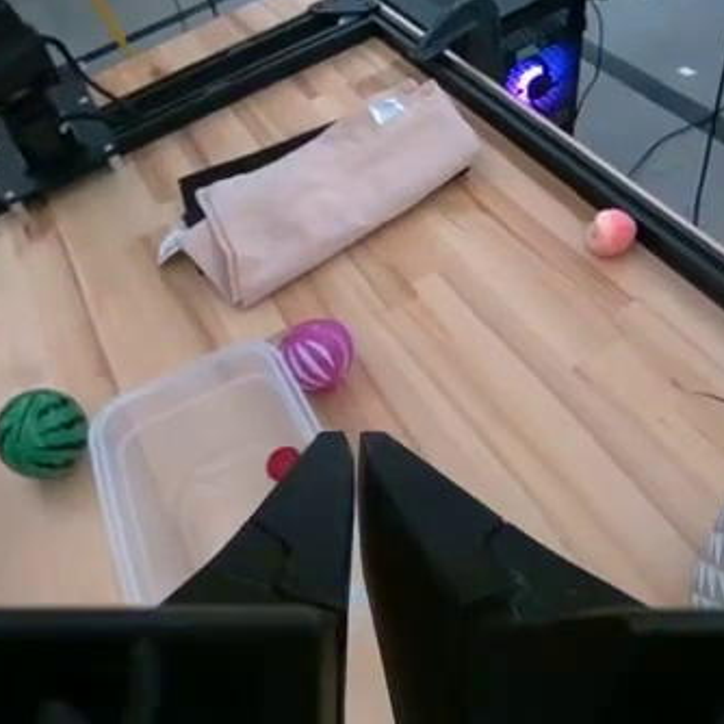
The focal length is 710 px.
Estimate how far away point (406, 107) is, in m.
0.622
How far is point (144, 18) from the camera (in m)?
2.664
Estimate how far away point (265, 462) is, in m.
0.463
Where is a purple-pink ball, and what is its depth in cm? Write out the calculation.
Location: (315, 345)
Edge pixels: (305, 323), (335, 383)
Apparent size = √((335 − 305)² + (383 − 323)²) = 67 px
Real size ≈ 4.5 cm
Depth = focal length × real size ÷ apparent size = 710 × 4.5 ÷ 67 = 47.7 cm
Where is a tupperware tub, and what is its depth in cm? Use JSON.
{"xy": [185, 434], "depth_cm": 44.7}
